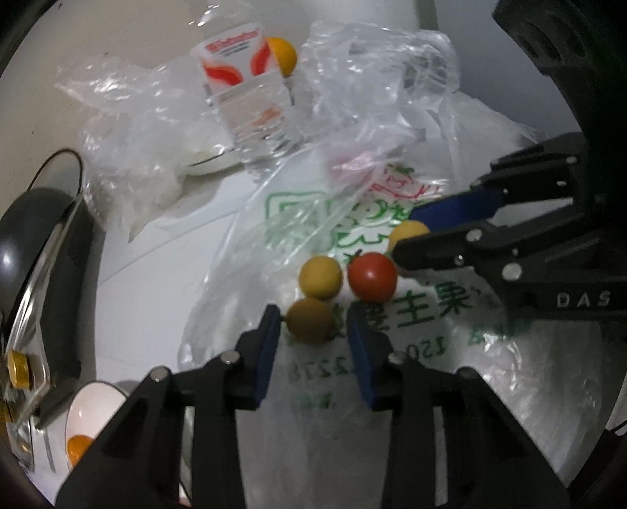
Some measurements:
depth check: the point at column 270, row 243 beyond the point at column 284, row 126?
Answer: No
Measured from the camera, is the point at column 217, row 379 farther than the point at column 413, row 172?
Answer: No
How much distance separates the camera from the point at column 349, row 244? A rough figure will do.
Answer: ~164mm
The point at column 305, row 327 vs the point at column 437, row 82: is the first one farther from the camera?
Answer: No
how far is it the point at column 305, row 327 to the point at column 284, row 126
A rough figure will do.
Answer: ~166mm
